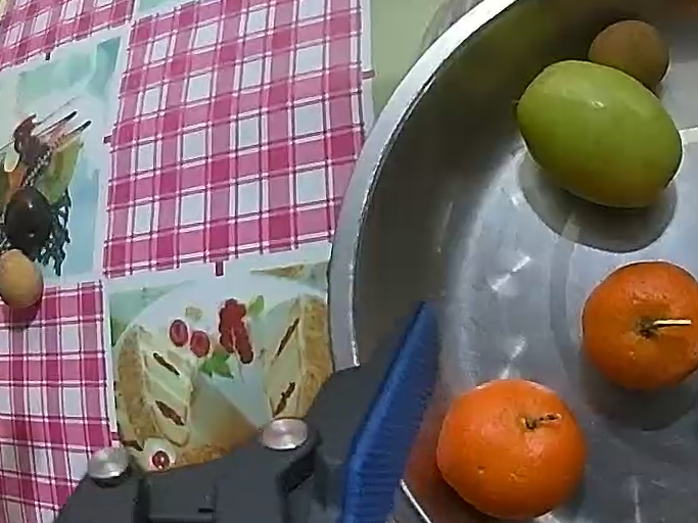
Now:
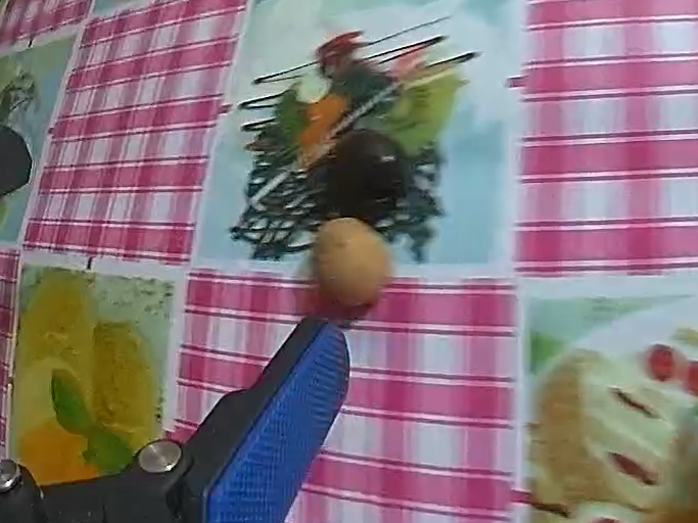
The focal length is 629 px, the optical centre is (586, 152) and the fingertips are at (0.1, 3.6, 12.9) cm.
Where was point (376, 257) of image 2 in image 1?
[27, 274]
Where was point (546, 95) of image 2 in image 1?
[124, 145]
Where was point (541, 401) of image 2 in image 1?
[118, 366]
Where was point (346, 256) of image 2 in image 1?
[9, 275]
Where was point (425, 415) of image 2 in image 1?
[65, 381]
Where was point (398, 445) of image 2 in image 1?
[54, 405]
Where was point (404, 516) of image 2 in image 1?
[62, 456]
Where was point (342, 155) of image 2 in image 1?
[11, 207]
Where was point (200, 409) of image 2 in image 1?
out of view
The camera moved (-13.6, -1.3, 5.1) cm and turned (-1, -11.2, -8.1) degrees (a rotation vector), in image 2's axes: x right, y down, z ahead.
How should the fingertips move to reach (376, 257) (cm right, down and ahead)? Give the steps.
Match in image 1: (27, 274)
Lens distortion: too large to triangulate
Depth ≈ 16.5 cm
Right of the camera ≈ -5.8 cm
Down from the camera ≈ 2.9 cm
Offset = (right, down, depth) - fingertips = (-5.8, 2.9, 16.5) - (0.1, 3.6, 12.9) = (-5.9, -0.7, 3.6) cm
Between the fingers? no
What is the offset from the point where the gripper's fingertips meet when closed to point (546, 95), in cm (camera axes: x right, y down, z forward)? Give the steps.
Match in image 1: (124, 145)
Lens distortion: too large to triangulate
Depth ≈ 19.5 cm
Right of the camera = (x - centre x) · depth / focal length = (546 - 586) · 19.5 / 629 = -1.2 cm
Down from the camera = (y - centre y) · depth / focal length = (95 - 152) · 19.5 / 629 = -1.8 cm
Offset = (right, down, depth) - fingertips = (-1.2, -1.8, 19.5) - (0.1, 3.6, 12.9) = (-1.3, -5.4, 6.6) cm
Between the fingers? no
